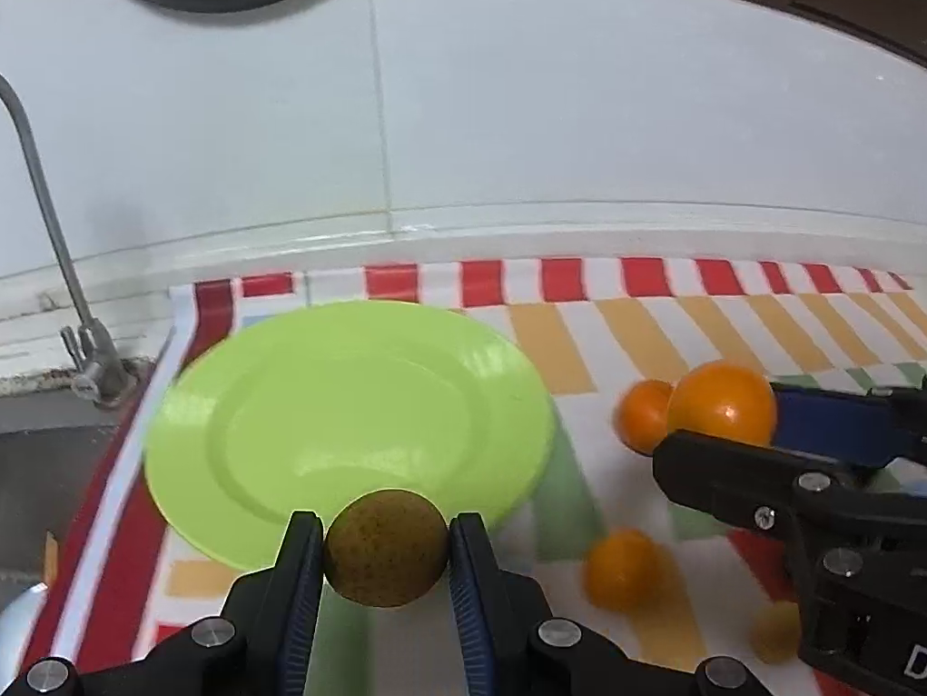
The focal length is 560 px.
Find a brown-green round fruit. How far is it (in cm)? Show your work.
Position in the image: (388, 548)
Edge pixels: (386, 489), (386, 609)
Size in the image = 609 − 489 = 120 px
Physical size ≈ 2.6 cm
Distance = focal length × physical size ÷ size in the image = 560 × 2.6 ÷ 120 = 12.1 cm
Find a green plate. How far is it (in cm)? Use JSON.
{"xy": [347, 425], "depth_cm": 30.8}
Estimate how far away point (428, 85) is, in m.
0.352
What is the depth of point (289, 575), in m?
0.097
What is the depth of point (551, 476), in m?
0.272
